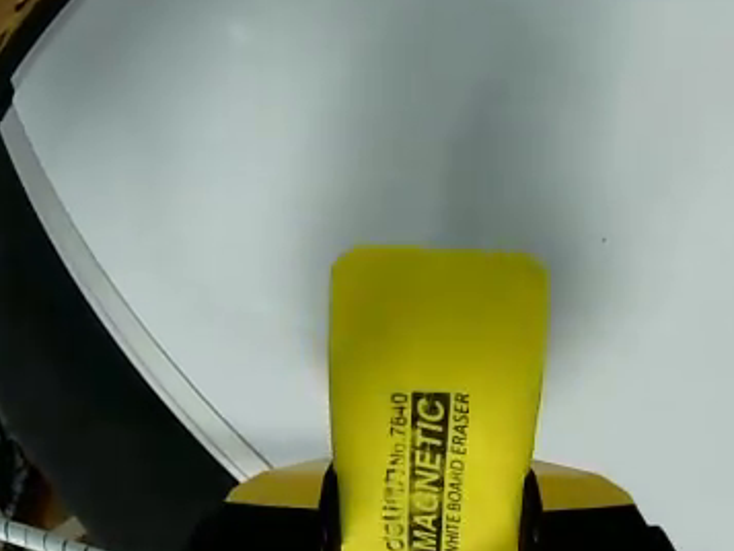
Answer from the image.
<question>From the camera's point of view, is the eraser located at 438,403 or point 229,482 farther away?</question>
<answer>Point 229,482 sits farther back.</answer>
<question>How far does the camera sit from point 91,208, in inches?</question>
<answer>I'd say 6.9 inches.</answer>
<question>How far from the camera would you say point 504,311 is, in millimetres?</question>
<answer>That's 85 millimetres.</answer>
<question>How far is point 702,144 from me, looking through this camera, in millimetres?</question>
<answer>Close to 143 millimetres.</answer>
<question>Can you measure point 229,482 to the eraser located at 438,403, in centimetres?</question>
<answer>Looks like 13.1 centimetres.</answer>
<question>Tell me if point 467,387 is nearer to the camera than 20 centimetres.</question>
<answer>yep</answer>
